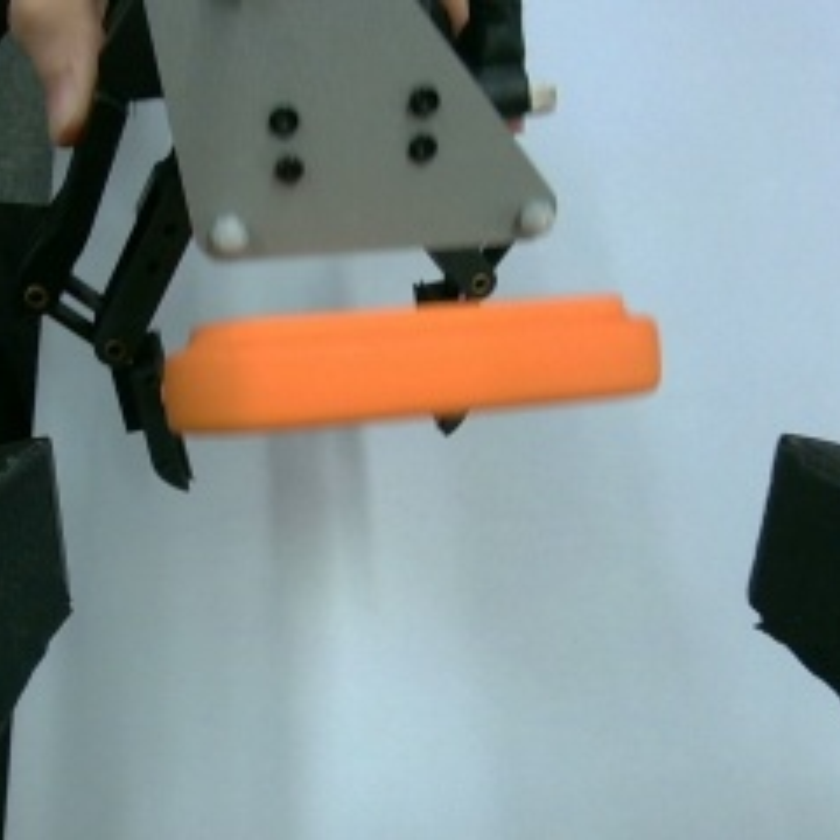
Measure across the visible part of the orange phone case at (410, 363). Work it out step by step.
Actual span ≈ 1.5 cm
Edge pixels: (406, 309), (415, 414)
Span in pixels = √((415 - 406)² + (414 - 309)²) = 105 px
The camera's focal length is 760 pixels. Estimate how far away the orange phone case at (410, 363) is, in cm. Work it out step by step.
Distance from the camera = focal length · actual span / span in pixels = 760 · 1.5 / 105 = 10.9 cm
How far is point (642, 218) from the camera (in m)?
0.35
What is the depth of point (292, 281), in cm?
31.1
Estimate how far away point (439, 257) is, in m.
0.20
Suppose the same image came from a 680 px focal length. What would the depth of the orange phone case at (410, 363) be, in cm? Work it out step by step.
Distance from the camera = focal length · actual span / span in pixels = 680 · 1.5 / 105 = 9.7 cm
